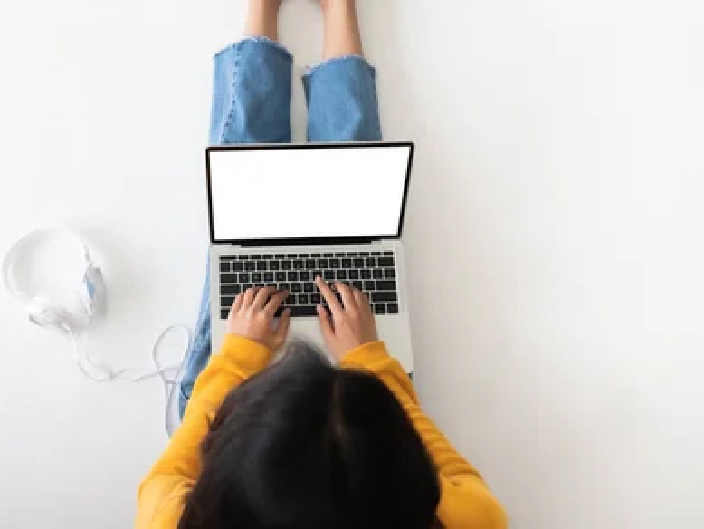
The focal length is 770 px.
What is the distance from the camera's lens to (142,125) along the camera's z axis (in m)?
1.05

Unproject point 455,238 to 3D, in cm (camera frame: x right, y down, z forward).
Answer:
(14, -4, 107)

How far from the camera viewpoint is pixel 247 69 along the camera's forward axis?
1019mm

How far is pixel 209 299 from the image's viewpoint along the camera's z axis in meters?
0.95

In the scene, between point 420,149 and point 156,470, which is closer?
point 156,470

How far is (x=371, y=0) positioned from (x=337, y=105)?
0.71 feet

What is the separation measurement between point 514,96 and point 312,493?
762 millimetres

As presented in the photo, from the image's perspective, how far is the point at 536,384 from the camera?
1.03 m

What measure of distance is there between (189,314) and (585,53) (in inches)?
27.0

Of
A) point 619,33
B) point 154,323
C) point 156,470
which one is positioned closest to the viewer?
point 156,470

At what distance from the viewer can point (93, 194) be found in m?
1.02

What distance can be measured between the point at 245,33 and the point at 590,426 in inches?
27.6

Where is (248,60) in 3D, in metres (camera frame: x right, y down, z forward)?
(-0.14, -0.27, 1.02)

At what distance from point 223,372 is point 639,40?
79 cm

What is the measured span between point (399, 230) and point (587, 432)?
36 centimetres

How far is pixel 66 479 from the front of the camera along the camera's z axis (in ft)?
3.08

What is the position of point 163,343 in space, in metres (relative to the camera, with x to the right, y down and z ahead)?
(-0.24, 0.10, 0.98)

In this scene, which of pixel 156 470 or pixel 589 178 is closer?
pixel 156 470

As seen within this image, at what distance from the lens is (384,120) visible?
3.61 ft

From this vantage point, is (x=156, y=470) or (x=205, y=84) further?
(x=205, y=84)

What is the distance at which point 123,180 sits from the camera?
3.37ft

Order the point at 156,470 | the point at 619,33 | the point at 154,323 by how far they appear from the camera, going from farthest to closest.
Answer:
1. the point at 619,33
2. the point at 154,323
3. the point at 156,470

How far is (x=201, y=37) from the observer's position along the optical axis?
109 centimetres
